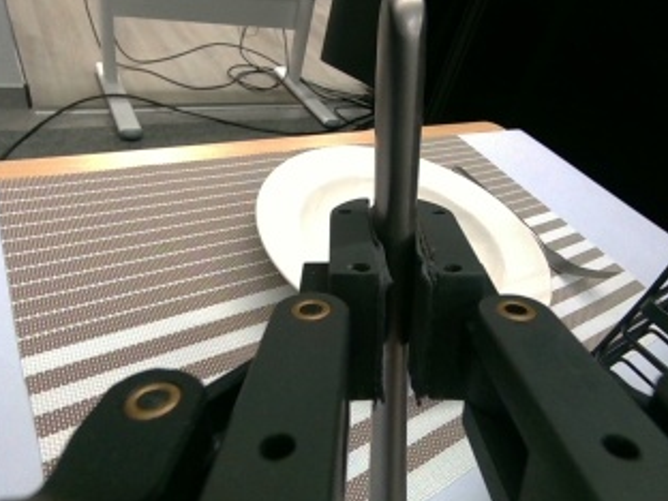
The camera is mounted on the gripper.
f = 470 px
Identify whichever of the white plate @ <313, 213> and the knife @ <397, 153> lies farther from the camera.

white plate

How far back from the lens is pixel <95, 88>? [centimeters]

164.4

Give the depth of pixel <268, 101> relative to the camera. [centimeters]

186.7

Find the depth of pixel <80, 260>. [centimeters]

28.4

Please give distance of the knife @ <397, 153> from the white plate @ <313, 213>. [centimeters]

24.9

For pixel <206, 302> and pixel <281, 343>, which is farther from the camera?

pixel <206, 302>

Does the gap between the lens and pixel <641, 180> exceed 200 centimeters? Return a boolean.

False

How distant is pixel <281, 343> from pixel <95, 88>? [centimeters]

186.8

